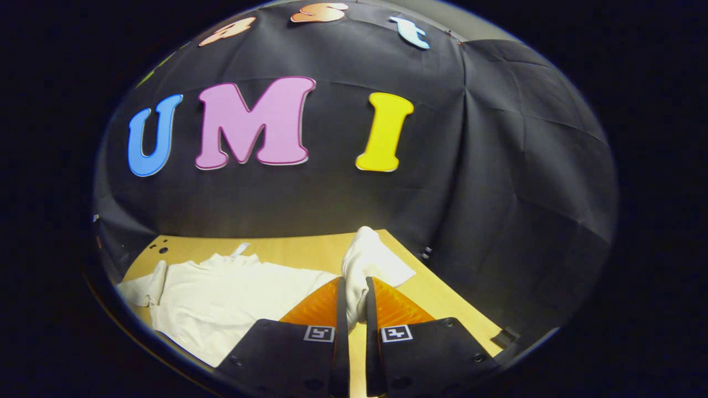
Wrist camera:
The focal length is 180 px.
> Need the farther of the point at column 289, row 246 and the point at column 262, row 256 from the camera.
point at column 289, row 246
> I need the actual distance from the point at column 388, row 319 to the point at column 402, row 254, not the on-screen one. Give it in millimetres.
549
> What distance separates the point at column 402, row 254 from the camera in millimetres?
588
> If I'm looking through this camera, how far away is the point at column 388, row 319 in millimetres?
77
